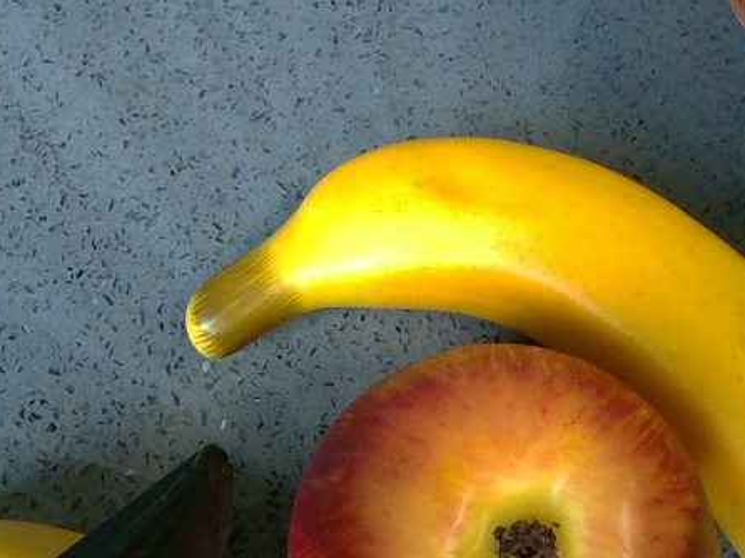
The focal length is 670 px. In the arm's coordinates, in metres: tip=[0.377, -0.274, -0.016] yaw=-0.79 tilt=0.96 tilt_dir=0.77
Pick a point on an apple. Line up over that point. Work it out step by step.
Apple: at (505, 557)
Where the gripper would land: (493, 469)
Error right in the image ≈ 0.001 m
Error up in the image ≈ -0.012 m
Image right, in the arm's axes = (cos(yaw), sin(yaw)) = (cos(-0.79), sin(-0.79)) = (0.704, -0.710)
Image up, in the arm's axes = (-sin(yaw), cos(yaw)) = (0.710, 0.704)
Move = error right · image right + error up · image up = 0.001 · (0.704, -0.710) + (-0.012) · (0.710, 0.704) = (-0.008, -0.009) m
New position = tip + move = (0.377, -0.274) + (-0.008, -0.009) = (0.369, -0.283) m
Distance to move = √((-0.008)² + (-0.009)²) = 0.012 m
Lined up to begin with (within 0.02 m)? 0.012 < 0.02, so yes
